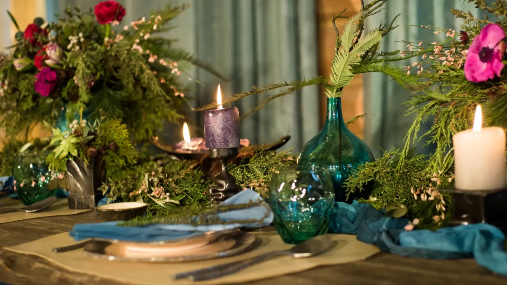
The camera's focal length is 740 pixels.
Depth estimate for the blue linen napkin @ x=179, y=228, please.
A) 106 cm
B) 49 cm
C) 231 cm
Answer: A
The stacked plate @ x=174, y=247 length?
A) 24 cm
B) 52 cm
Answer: A
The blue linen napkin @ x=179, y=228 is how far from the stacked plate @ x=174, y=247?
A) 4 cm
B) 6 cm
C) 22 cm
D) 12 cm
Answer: A
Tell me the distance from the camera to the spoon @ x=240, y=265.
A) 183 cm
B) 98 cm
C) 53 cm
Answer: B
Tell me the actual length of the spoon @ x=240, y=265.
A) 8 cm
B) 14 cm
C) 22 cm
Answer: C
